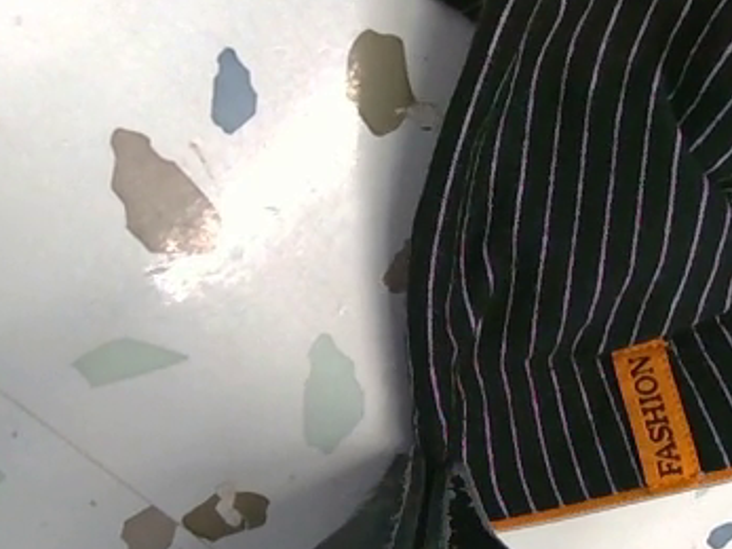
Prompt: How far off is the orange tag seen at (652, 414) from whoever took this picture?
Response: 14.6 cm.

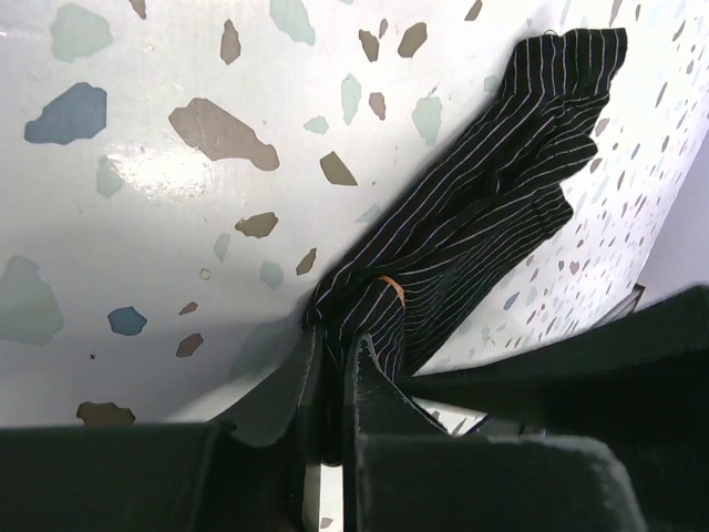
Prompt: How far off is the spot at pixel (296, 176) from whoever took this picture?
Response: 12.5 cm.

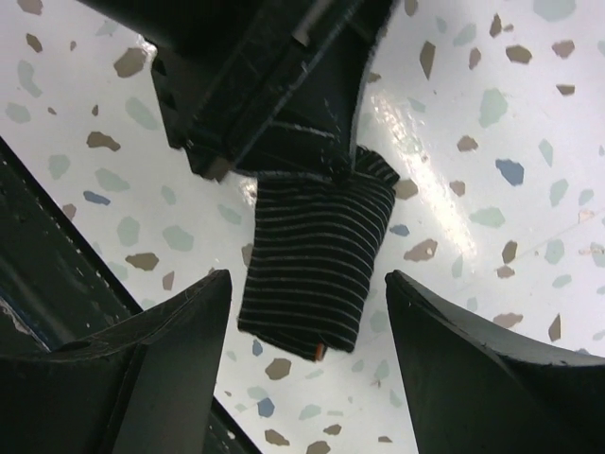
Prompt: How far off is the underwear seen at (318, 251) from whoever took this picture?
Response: 17.4 cm.

